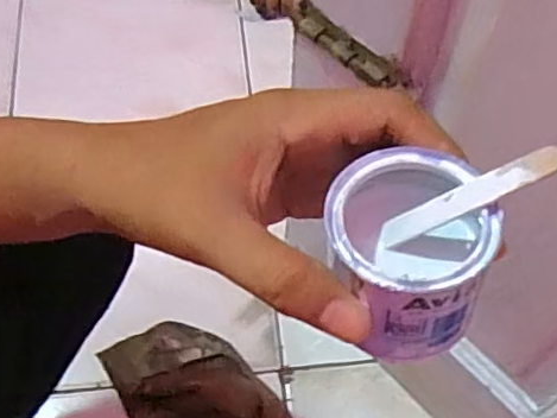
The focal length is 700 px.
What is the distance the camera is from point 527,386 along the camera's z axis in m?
0.51

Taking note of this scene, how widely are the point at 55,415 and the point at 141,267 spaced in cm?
17.0

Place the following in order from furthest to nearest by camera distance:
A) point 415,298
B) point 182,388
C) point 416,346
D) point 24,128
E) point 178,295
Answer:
point 178,295, point 182,388, point 24,128, point 416,346, point 415,298

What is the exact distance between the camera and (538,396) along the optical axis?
0.51 m

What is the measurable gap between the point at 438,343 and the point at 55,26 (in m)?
0.87

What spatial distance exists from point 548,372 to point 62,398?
1.468 feet

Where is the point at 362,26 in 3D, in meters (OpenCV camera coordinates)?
(0.046, -0.100, 0.387)

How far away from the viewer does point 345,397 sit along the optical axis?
0.69 metres

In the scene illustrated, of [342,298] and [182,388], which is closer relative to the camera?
[342,298]

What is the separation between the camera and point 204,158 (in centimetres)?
25.8

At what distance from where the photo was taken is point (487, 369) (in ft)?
1.75

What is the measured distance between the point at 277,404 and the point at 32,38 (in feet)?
2.09

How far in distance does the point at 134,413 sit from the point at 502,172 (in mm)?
527

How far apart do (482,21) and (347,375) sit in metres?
0.44

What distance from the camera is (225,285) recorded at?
729mm

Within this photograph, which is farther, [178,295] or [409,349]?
[178,295]

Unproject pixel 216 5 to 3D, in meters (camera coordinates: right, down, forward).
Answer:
(-0.085, -0.279, 0.952)

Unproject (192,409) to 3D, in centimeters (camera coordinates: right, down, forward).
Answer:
(-8.0, 18.8, 65.1)

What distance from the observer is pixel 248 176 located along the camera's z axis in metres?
0.25

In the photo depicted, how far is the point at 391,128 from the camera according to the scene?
251mm

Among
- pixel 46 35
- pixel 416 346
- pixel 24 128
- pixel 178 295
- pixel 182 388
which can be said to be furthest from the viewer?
pixel 46 35

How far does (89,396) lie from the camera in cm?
68.0

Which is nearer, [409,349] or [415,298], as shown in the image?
[415,298]
